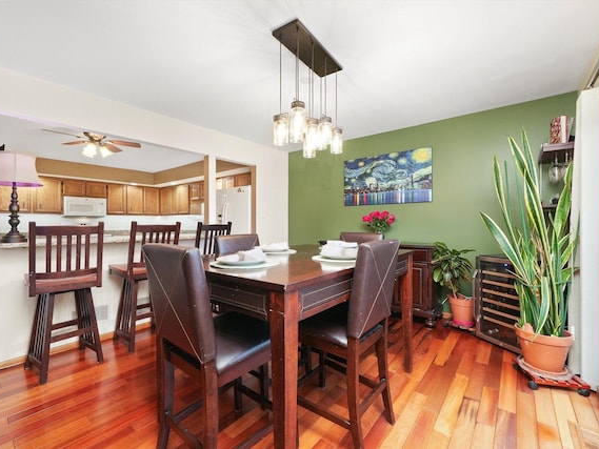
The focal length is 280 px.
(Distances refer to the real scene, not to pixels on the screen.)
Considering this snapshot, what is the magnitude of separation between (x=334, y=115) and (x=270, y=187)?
5.37ft

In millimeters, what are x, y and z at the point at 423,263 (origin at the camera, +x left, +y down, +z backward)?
(-1269, 402, -2935)

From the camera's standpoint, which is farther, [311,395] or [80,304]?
[80,304]

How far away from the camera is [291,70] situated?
222cm

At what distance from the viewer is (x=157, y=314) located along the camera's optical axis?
1210 mm

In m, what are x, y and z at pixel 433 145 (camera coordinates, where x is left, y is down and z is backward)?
(-1.54, -0.92, -3.32)

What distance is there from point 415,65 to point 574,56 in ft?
3.58

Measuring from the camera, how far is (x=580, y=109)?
6.42ft

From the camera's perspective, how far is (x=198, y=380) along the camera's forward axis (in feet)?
3.50

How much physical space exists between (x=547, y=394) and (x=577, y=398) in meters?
0.15

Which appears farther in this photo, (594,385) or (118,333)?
(118,333)

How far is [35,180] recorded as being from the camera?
81.4 inches

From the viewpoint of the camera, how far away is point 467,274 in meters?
2.85

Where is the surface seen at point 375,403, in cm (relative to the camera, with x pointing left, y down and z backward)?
(-45, 108, -170)

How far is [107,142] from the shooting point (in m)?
3.38

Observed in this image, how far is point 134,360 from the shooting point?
2.14m

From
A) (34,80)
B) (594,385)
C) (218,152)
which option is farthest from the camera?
(218,152)

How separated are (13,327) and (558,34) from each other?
4.34 meters

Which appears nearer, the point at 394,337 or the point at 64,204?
the point at 394,337

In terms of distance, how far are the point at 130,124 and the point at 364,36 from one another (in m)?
2.31

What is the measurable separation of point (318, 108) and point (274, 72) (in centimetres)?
80

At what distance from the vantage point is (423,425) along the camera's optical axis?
4.93ft

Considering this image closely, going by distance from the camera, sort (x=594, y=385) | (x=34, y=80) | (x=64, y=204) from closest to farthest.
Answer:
1. (x=594, y=385)
2. (x=34, y=80)
3. (x=64, y=204)
